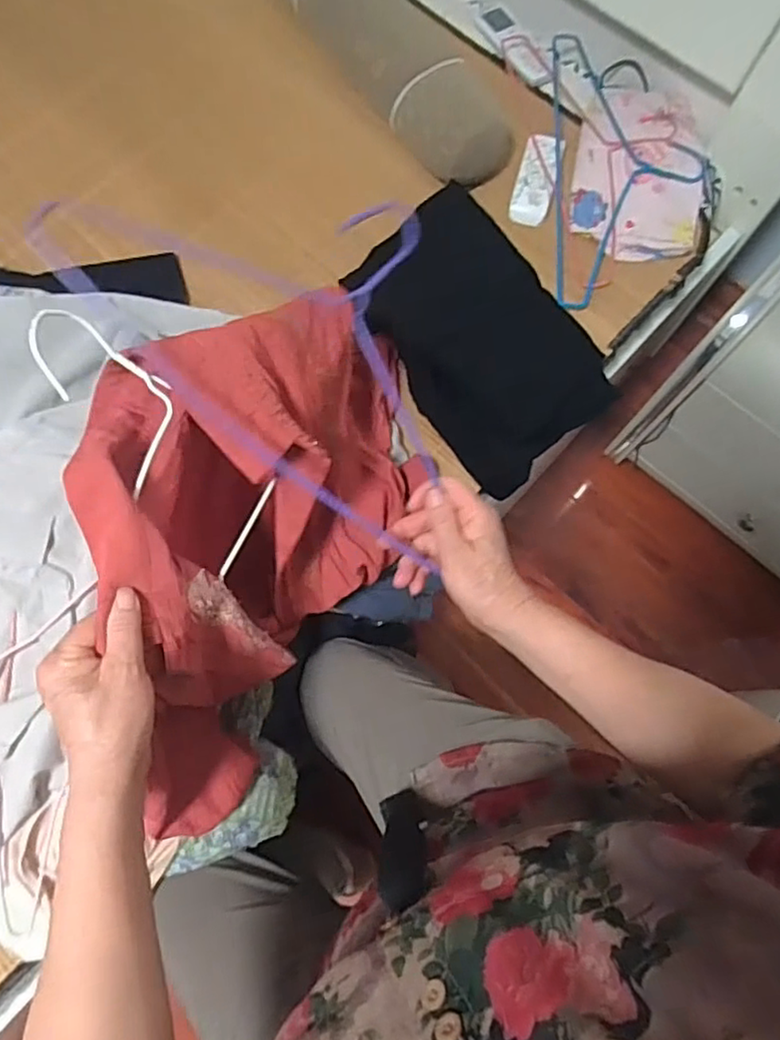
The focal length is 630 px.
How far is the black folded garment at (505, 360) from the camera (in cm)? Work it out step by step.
Edges: (419, 204), (596, 418)
Physical size ≈ 35.2 cm
Size in the image = √((596 − 419)² + (418 − 204)²) = 278 px
Depth = focal length × physical size ÷ size in the image = 630 × 35.2 ÷ 278 = 79.8 cm
